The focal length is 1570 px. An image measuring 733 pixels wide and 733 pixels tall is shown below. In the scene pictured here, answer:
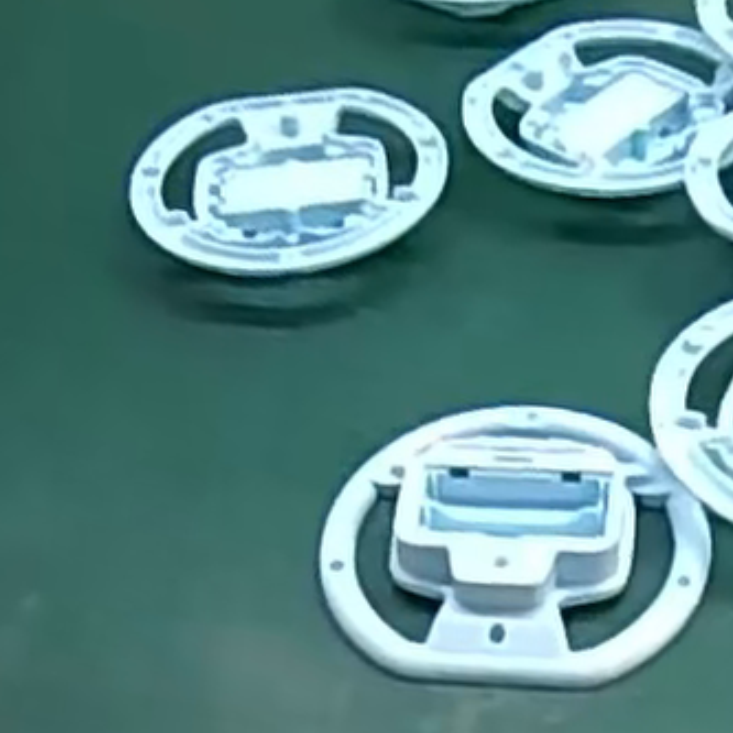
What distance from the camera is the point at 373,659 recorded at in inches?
16.13

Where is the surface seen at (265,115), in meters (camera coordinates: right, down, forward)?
(-0.037, -0.092, 0.595)

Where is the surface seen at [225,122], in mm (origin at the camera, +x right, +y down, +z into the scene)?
(-51, -89, 593)

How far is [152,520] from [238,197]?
0.149 metres

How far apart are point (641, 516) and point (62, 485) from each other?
0.570 ft

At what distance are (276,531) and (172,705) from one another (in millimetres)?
64

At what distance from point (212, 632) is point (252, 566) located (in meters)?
0.025

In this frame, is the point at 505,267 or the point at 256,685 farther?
the point at 505,267

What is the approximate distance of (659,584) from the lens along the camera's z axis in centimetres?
41.7

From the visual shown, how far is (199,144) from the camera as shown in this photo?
1.913ft

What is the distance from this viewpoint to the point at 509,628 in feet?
1.317

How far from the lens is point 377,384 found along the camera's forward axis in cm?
50.0

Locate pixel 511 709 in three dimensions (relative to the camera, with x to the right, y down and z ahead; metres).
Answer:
(0.037, 0.088, 0.394)

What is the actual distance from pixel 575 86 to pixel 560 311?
0.124m

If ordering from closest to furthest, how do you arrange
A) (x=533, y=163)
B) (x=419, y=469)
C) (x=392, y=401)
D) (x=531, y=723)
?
(x=531, y=723), (x=419, y=469), (x=392, y=401), (x=533, y=163)

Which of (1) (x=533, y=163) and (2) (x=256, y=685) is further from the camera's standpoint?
(1) (x=533, y=163)

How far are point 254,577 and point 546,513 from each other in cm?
8.5

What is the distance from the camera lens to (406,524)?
42.3 centimetres

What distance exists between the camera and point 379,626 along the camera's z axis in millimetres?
415

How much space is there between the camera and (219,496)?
18.39 inches

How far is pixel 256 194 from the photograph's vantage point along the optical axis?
1.870ft

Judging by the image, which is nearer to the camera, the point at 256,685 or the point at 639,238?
the point at 256,685

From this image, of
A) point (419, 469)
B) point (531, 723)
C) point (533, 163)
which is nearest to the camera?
point (531, 723)
